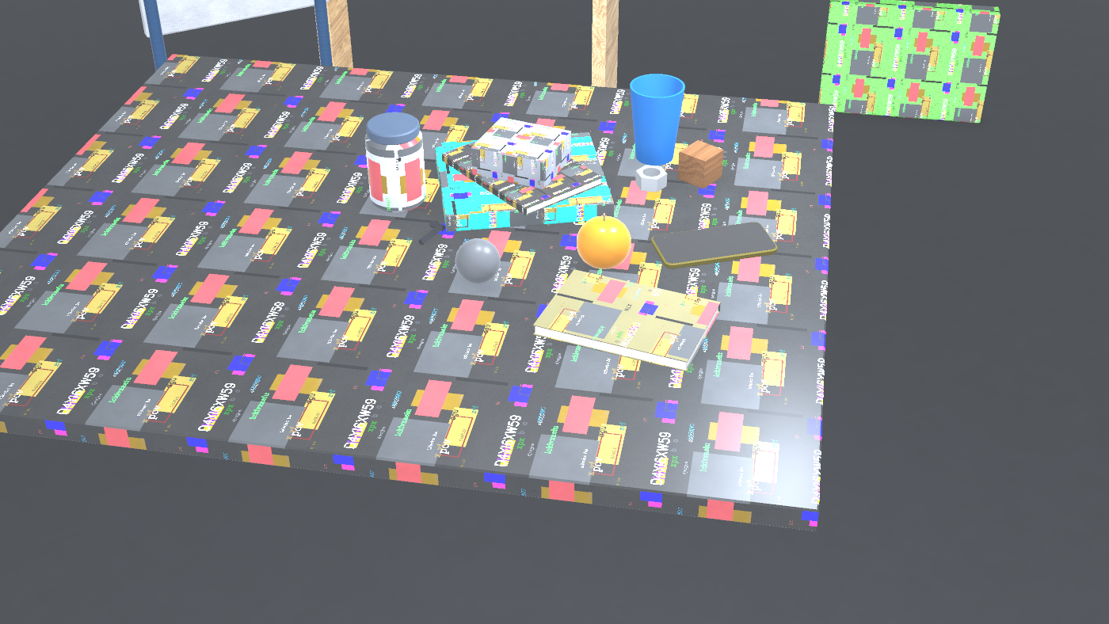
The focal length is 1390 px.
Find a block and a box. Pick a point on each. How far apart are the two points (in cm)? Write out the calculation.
Block: at (700, 164), depth ≈ 193.3 cm
Box: at (521, 153), depth ≈ 187.1 cm
Offset across the image ≈ 24.7 cm
Depth offset = 193.3 - 187.1 = 6.2 cm
Distance = sqrt(offset across the image^2 + depth offset^2) = sqrt(24.7^2 + 6.2^2) = 25.5 cm
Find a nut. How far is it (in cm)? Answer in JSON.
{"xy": [651, 178], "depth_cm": 193.4}
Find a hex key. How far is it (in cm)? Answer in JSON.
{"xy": [432, 232], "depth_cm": 184.4}
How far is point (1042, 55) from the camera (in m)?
4.521
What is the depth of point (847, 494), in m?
2.802
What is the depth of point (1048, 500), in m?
2.787
